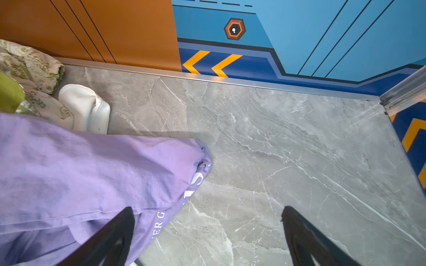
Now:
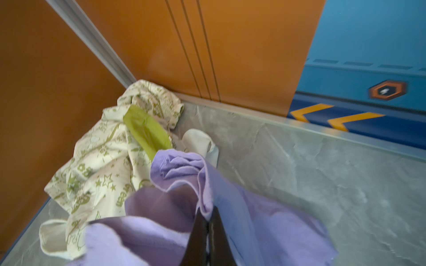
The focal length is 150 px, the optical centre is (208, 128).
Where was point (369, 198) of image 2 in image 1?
[237, 118]
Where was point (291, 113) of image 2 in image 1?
[184, 66]
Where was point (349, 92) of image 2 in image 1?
[214, 34]
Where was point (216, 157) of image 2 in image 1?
[107, 113]
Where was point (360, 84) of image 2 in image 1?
[217, 25]
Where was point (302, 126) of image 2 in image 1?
[195, 77]
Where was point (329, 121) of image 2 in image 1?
[212, 69]
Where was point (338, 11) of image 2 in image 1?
out of view
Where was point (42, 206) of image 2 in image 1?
out of view
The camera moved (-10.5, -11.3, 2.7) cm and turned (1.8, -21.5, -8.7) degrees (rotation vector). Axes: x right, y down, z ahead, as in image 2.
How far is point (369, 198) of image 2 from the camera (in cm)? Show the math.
Match in image 1: (237, 118)
Lens distortion: small, but non-square pixels can throw off triangulation
Estimated depth ≈ 28.0 cm
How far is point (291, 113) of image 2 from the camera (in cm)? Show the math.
Match in image 1: (184, 66)
Lens distortion: small
Without the rotation = (184, 66) rotated by (-1.8, 21.5, 8.7) degrees = (250, 72)
Parallax in x = 250 - 291 = -41 px
Pixels from centre = 250 - 208 = 42 px
Depth = (focal length × move right - pixels from centre × move ahead) / parallax = (150 × (-10.5) - 42 × 2.7) / (-41) = (-1575 - 113.4) / (-41) = -1688.4 / (-41) = 41.2 cm
